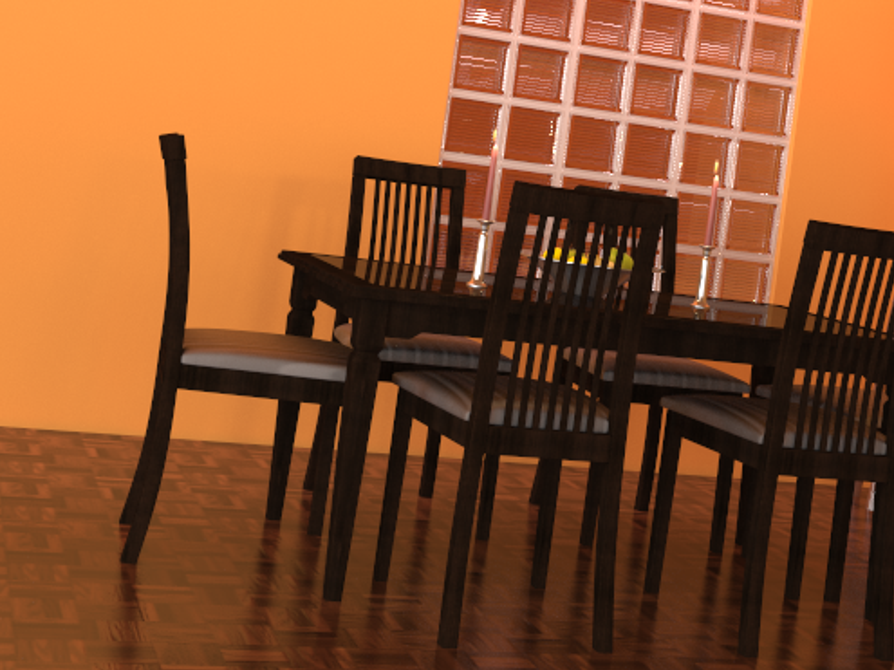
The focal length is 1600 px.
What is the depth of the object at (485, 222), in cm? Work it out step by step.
Endpoints: (496, 130), (472, 286)
Real span ≈ 32.0 cm
Span in pixels = √((496 - 472)² + (286 - 130)²) = 158 px
Depth = focal length · real span / span in pixels = 1600 · 32.0 / 158 = 324.1 cm
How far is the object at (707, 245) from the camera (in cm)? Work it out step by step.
Endpoints: (720, 165), (699, 313)
Real span ≈ 32.6 cm
Span in pixels = √((720 - 699)² + (313 - 165)²) = 149 px
Depth = focal length · real span / span in pixels = 1600 · 32.6 / 149 = 350.1 cm
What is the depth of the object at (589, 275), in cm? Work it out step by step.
Endpoints: (531, 268), (631, 274)
Real span ≈ 21.1 cm
Span in pixels = √((631 - 531)² + (274 - 268)²) = 100 px
Depth = focal length · real span / span in pixels = 1600 · 21.1 / 100 = 337.6 cm
